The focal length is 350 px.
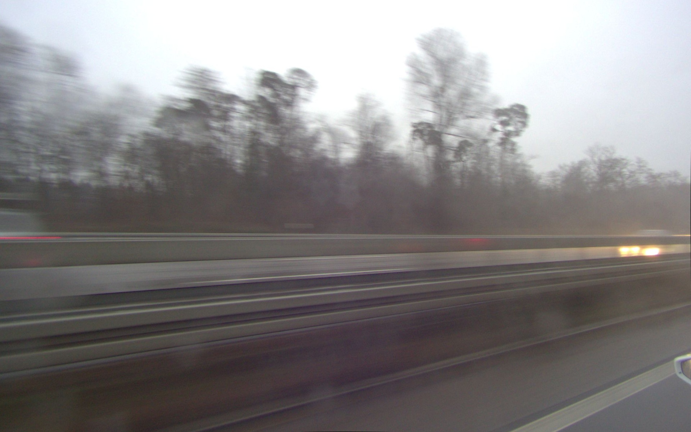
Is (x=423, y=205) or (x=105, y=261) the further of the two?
(x=423, y=205)

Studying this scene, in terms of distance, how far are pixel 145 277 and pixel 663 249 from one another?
38.7 feet

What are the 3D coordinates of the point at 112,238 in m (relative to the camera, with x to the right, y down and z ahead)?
(-1.84, 0.15, 2.77)

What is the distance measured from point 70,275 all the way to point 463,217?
43285 millimetres

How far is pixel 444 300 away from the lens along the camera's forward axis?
4.34 m

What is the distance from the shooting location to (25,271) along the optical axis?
8.21 ft

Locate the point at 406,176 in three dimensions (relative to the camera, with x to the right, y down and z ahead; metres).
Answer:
(6.12, -4.15, 36.86)

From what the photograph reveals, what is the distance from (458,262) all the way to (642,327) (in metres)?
2.86

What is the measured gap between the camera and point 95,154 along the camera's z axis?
108ft

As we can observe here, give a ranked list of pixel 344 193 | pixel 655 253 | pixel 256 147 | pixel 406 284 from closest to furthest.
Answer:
pixel 406 284
pixel 655 253
pixel 344 193
pixel 256 147

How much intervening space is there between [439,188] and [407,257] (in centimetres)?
4149

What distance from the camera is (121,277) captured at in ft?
9.38

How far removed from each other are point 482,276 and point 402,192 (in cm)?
3455

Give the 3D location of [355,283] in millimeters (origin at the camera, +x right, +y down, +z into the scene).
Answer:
(83, 737, 4225)

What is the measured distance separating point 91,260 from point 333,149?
58115 mm

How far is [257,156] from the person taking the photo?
5017 cm

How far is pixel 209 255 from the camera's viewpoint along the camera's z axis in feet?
10.2

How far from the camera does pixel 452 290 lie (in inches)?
176

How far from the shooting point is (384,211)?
3516 cm

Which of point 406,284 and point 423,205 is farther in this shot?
point 423,205

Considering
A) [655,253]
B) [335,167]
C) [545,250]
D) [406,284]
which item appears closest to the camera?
[406,284]

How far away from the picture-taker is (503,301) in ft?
22.2
